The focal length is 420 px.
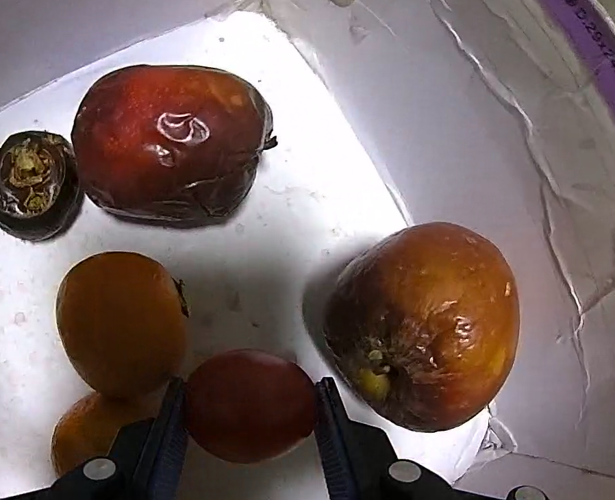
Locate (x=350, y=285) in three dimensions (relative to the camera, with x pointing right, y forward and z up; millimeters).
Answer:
(14, 136, -11)

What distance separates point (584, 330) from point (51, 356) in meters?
0.195

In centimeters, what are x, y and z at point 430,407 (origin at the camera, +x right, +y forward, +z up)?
(3.8, 11.8, -4.7)

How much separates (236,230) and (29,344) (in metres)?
0.093

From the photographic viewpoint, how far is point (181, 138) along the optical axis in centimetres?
11.3

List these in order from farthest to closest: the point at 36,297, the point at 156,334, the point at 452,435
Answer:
1. the point at 452,435
2. the point at 36,297
3. the point at 156,334

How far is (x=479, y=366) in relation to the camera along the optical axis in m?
0.113

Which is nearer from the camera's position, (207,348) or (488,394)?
(488,394)

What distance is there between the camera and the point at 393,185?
183 millimetres

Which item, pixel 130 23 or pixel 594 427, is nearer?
pixel 594 427

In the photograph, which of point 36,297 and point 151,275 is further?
point 36,297

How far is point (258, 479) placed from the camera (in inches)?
5.68

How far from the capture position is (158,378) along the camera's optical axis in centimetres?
11.3

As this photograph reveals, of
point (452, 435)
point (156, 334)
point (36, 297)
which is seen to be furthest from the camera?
point (452, 435)

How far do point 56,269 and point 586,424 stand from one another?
0.706ft

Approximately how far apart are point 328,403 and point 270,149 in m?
0.110

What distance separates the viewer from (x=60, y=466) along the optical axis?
9.8 cm

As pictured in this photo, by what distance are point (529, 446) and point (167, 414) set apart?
15.8 centimetres

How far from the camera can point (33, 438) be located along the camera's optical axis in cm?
12.3

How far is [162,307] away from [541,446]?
0.166 metres

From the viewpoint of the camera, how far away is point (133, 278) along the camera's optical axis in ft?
0.366

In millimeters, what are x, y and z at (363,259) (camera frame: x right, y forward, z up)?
(19, 139, -3)

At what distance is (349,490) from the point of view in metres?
0.075
